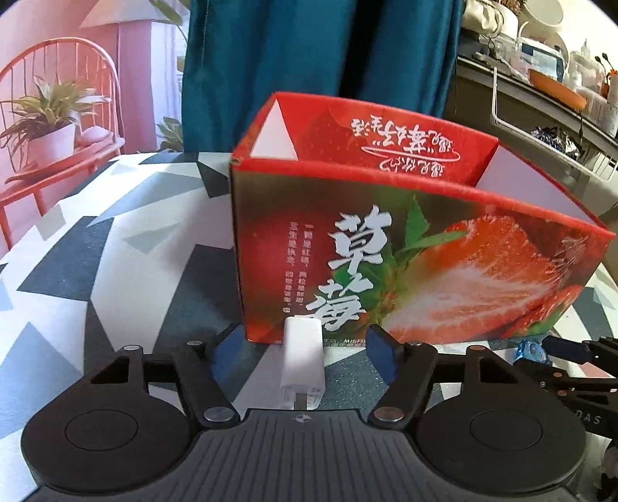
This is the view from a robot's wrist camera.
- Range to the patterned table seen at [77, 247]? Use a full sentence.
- Looking through the camera, the patterned table seen at [77, 247] is about 24.3 centimetres away.
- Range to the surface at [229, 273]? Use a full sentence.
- Looking through the camera, the surface at [229, 273] is about 24.3 centimetres away.
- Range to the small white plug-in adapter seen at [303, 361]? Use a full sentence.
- Looking through the camera, the small white plug-in adapter seen at [303, 361] is about 14.5 centimetres away.
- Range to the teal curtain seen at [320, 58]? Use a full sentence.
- Looking through the camera, the teal curtain seen at [320, 58] is about 34.9 centimetres away.
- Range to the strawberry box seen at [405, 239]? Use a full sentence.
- Looking through the camera, the strawberry box seen at [405, 239] is about 13.5 centimetres away.
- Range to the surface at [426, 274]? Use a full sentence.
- Looking through the camera, the surface at [426, 274] is about 15.0 centimetres away.
